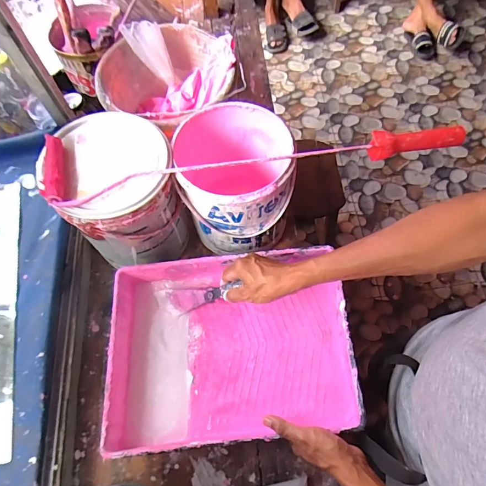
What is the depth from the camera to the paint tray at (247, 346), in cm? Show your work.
Edges: (106, 366), (356, 368)
Real span across the line of sight: about 38.6 cm
Span in the image = sqrt((356 - 106)^2 + (368 - 366)^2) = 250 px
Focal length: about 350 px
Distance from the camera = focal length * real span / span in the image = 350 * 38.6 / 250 = 54.0 cm
